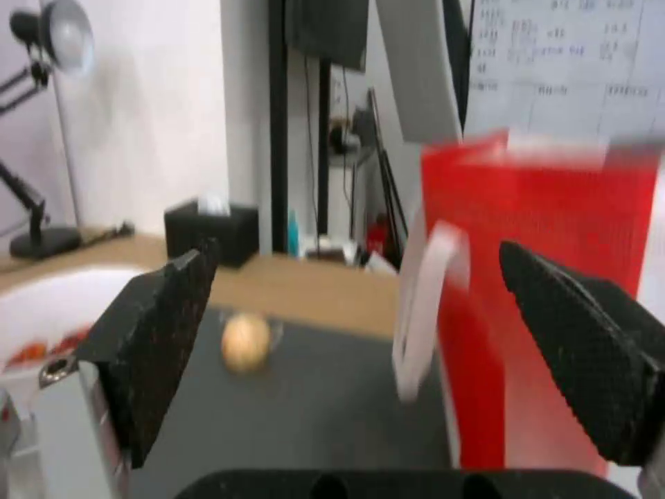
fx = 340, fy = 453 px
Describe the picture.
Two black gripper fingers frame a desk with a dark mat, a round beige object, a white container with reddish items, a large red and white object, a black box and a desk lamp.
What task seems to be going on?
The robot seems to be handling items on a table, possibly moving them to or from a container.
Let me know how far beyond the spot near (569, 215) the point at (584, 123) sits along the viewing direction. A rough figure will do.
Approx. 2.23 m
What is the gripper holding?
Nothing clearly in its grasp.
